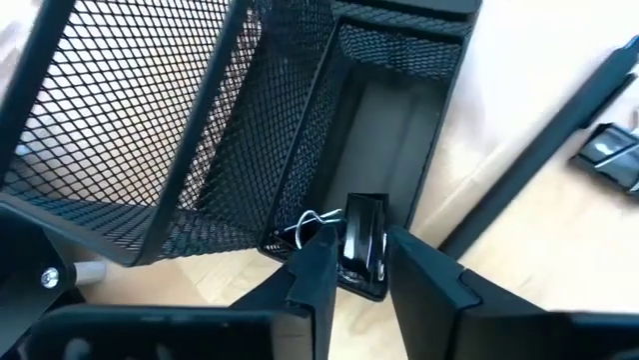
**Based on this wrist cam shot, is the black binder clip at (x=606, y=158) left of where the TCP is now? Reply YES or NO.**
NO.

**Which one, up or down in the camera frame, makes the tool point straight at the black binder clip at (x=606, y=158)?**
Up.

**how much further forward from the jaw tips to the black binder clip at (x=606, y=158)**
3.3 centimetres.

